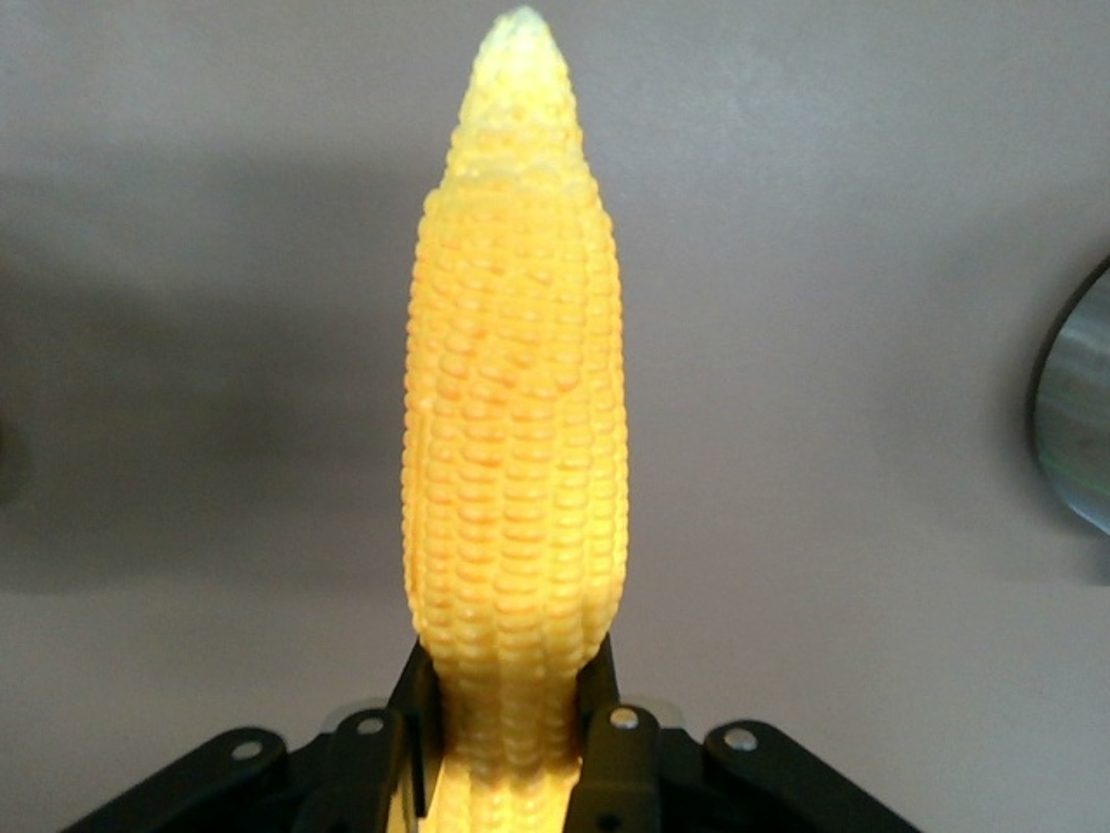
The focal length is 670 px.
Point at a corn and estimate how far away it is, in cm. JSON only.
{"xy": [514, 472], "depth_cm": 12.3}
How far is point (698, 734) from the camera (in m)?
0.53
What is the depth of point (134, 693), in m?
0.49
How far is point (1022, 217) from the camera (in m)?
0.39
